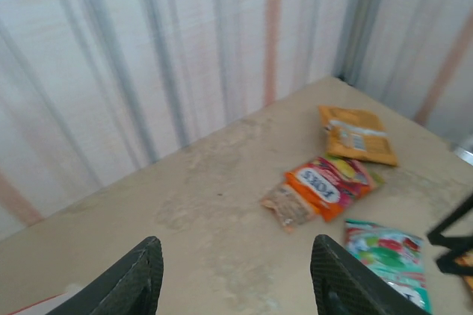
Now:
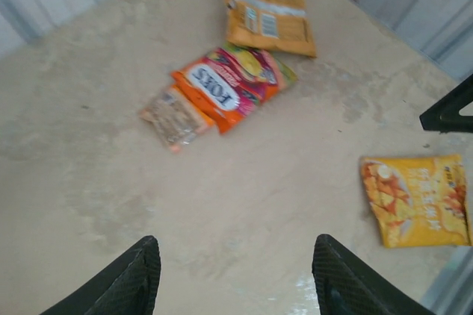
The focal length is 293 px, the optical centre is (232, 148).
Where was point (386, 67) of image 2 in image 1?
[463, 176]
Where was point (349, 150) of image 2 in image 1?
hidden
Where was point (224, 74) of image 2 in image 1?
[326, 175]
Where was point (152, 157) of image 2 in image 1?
[271, 235]
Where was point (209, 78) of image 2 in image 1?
[314, 178]
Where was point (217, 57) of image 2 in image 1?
[319, 163]
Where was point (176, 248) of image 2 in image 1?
[295, 312]
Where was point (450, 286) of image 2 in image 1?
out of view
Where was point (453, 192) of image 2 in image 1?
out of view
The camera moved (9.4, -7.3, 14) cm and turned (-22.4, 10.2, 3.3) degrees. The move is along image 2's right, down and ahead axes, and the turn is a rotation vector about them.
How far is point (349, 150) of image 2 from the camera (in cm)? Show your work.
Same point in image 1: hidden, so can't triangulate
Depth ≈ 45.9 cm
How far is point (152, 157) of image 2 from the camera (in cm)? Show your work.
Same point in image 1: (271, 235)
Lens distortion: small
Corrected for the turn = (271, 235) rotated by (22.4, -10.2, -3.3) degrees = (219, 117)
Shift in x = 219 - 152 = 67 px
Pixels from centre = 219 - 232 = -13 px
Depth = (focal length × move right - pixels from centre × move ahead) / shift = (293 × 9.4 - (-13) × 14) / 67 = (2754.2 - (-182)) / 67 = 2936.2 / 67 = 43.8 cm
